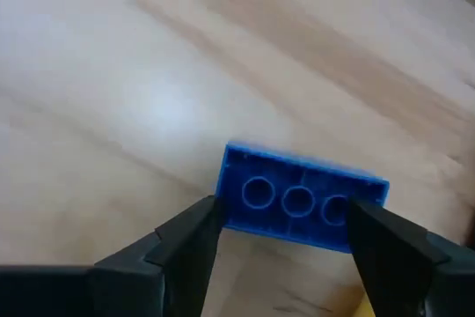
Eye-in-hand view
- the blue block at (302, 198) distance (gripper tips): 0.4 inches
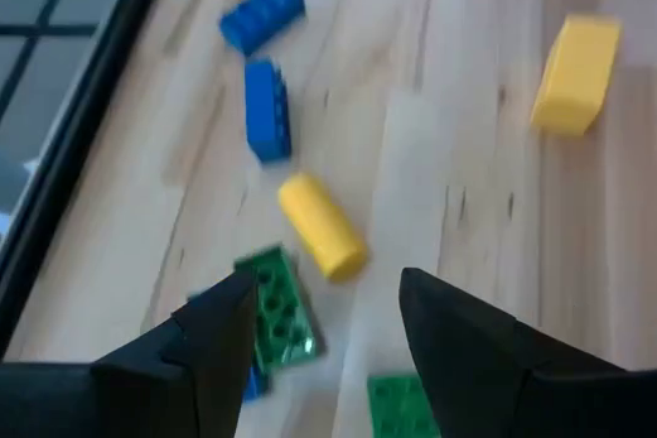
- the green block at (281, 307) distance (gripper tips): 5.0 inches
